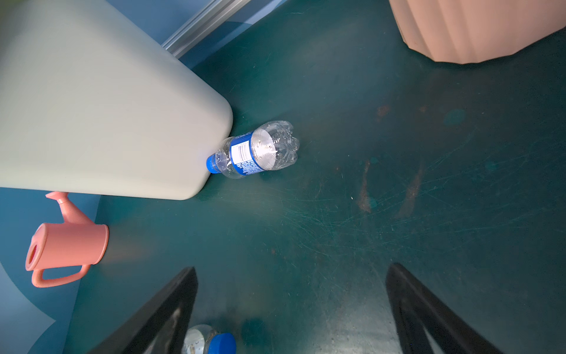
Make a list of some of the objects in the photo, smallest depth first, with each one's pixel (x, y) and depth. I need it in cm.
- clear plastic bottle: [272, 146]; 25.2 cm
- pink watering can: [78, 240]; 47.2 cm

